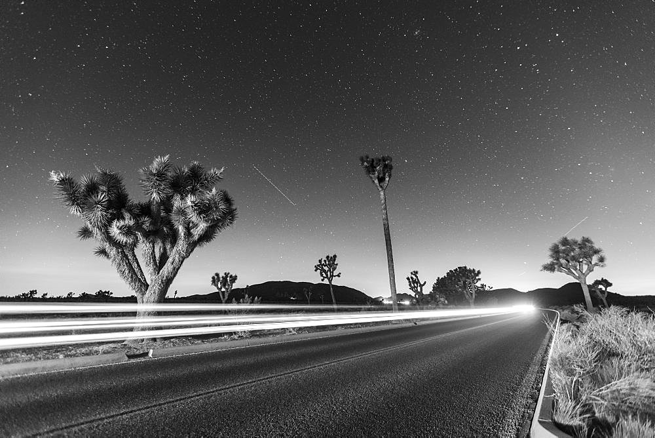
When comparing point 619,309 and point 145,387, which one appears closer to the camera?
point 145,387

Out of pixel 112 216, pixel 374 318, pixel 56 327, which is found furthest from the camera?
pixel 374 318

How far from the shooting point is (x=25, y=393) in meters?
4.59

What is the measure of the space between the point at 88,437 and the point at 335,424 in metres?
2.35

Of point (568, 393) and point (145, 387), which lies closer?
point (568, 393)

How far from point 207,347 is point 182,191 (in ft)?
26.6

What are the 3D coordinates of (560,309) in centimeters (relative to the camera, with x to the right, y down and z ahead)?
(3175, 1228, 4462)

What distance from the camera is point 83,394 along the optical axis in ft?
14.8

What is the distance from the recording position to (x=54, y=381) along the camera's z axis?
17.4 ft

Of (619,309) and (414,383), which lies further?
(619,309)

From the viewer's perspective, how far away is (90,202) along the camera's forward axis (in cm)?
1333

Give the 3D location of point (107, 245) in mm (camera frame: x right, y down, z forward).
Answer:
(-8939, 1079, 13312)

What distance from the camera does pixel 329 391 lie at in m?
4.61

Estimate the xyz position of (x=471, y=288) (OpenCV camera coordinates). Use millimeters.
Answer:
(26877, 12860, 60906)

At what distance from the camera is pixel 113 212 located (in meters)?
13.5

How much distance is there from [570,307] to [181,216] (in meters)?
47.2

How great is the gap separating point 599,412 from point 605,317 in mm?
9905

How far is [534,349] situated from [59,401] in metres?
10.5

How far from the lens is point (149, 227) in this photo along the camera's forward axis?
546 inches

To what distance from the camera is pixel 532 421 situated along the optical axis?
3439 millimetres

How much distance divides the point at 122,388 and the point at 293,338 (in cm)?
778

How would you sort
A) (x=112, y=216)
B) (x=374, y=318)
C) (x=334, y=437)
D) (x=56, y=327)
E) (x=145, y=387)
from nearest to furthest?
(x=334, y=437), (x=145, y=387), (x=56, y=327), (x=112, y=216), (x=374, y=318)

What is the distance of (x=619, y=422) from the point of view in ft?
10.0
